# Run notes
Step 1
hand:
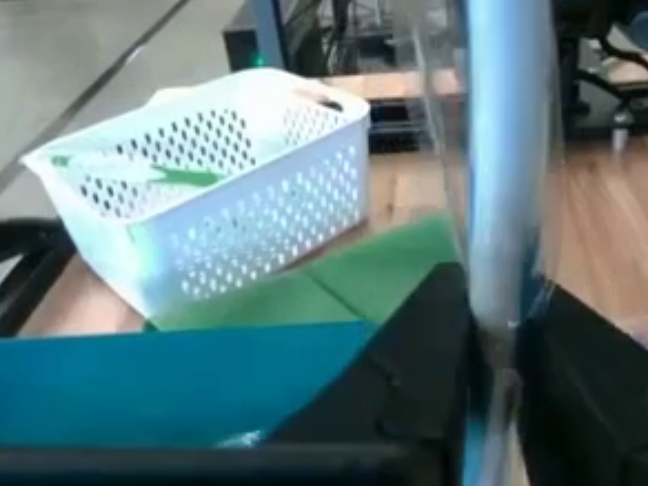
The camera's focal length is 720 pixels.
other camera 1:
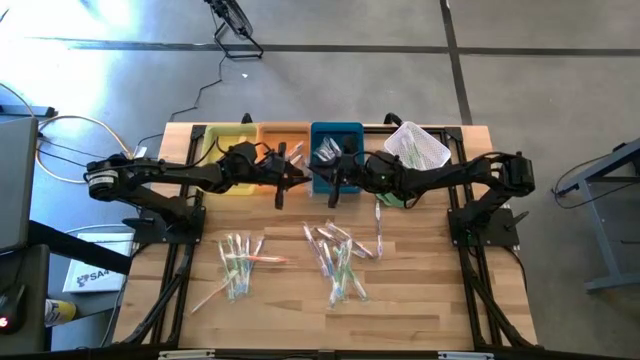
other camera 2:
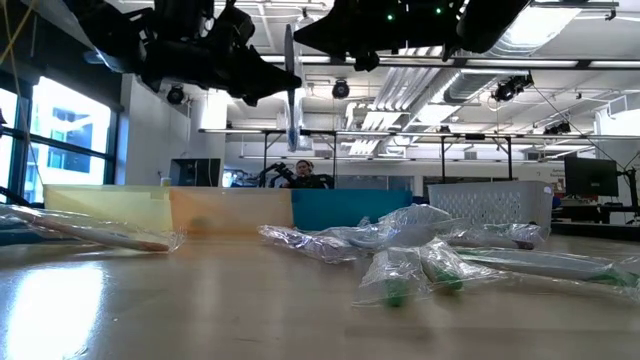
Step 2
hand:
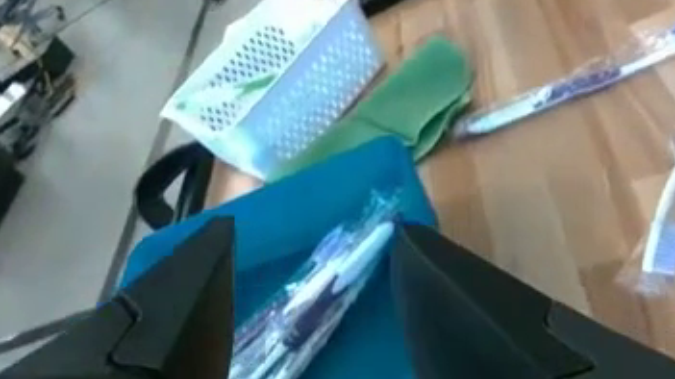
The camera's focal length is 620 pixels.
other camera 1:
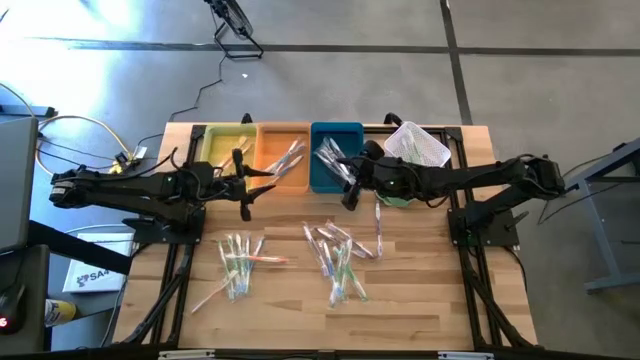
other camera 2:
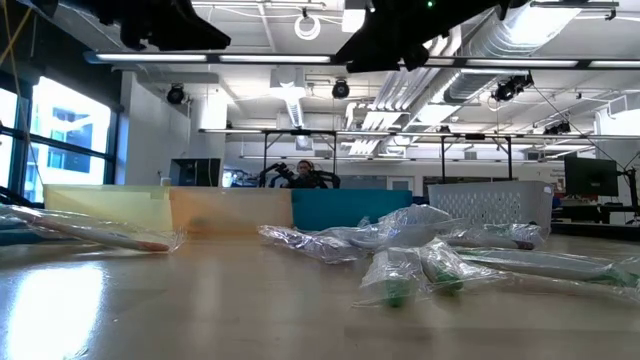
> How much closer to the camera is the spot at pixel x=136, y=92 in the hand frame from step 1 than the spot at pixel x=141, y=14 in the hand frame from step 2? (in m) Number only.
1.177
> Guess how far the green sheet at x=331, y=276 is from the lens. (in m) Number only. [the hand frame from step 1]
0.460
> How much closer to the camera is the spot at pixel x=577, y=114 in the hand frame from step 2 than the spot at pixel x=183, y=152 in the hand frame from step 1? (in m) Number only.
0.109
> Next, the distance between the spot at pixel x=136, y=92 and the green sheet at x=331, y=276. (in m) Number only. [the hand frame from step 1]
3.213
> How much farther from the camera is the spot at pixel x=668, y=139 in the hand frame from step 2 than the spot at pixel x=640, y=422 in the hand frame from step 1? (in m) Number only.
0.339
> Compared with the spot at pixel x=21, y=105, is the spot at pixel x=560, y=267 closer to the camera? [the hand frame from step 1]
Yes.
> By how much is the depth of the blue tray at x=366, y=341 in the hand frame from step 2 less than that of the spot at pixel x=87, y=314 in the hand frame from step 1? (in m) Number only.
0.072
